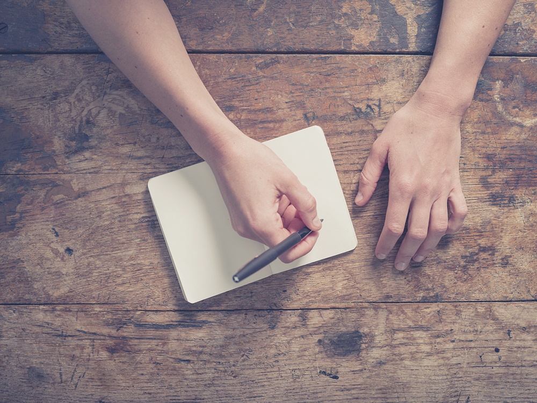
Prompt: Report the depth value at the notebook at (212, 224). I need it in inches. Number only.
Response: 23.8

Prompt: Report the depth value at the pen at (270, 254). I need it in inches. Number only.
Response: 21.4

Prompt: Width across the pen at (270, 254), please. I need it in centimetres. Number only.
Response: 1.2

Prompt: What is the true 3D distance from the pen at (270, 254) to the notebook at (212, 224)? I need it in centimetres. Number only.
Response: 9.1

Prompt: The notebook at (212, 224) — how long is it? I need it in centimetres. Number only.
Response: 19.6

